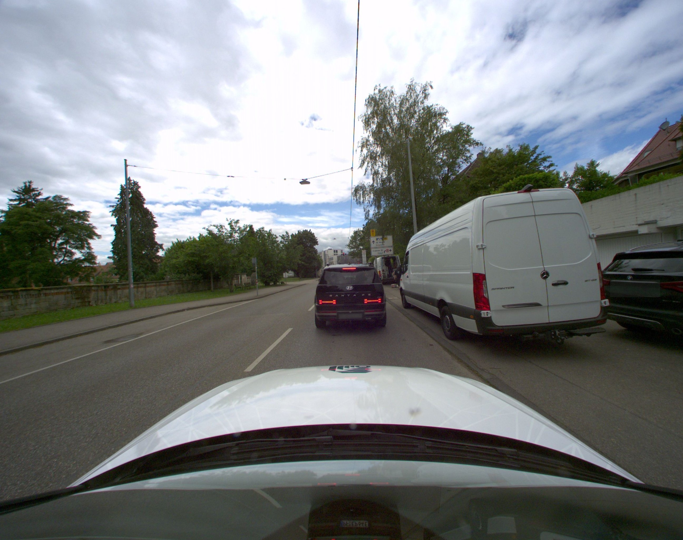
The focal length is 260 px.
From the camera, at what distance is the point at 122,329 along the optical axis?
8.92 meters

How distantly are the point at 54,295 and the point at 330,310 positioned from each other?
1636 cm

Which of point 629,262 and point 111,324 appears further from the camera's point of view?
point 111,324

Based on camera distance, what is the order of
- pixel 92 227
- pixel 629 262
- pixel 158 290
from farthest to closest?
1. pixel 92 227
2. pixel 158 290
3. pixel 629 262

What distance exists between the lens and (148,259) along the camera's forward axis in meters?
48.1

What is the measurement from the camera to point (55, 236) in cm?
4045

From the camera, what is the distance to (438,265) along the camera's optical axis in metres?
5.62

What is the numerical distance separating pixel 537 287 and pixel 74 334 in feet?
40.5

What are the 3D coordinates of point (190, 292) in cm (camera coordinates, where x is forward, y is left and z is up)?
(2607, 1591, -241)

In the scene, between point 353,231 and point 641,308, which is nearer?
point 641,308

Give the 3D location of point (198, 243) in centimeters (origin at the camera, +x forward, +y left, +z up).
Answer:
(2498, 1445, 240)

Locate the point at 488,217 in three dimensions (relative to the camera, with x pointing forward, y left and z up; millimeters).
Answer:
(4048, -2257, 794)

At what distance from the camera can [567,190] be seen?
13.4ft

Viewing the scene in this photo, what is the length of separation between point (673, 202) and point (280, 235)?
34.0 m

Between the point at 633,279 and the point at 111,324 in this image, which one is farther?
the point at 111,324

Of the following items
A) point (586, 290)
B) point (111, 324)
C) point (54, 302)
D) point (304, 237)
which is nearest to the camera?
point (586, 290)

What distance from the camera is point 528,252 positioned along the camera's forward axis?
3.92m

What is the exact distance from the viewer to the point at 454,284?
15.6ft

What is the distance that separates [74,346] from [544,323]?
10773 mm

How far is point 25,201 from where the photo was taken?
5720 centimetres

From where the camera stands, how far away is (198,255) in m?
24.5

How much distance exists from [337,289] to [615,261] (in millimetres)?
5462

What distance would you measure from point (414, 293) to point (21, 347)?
10.8m
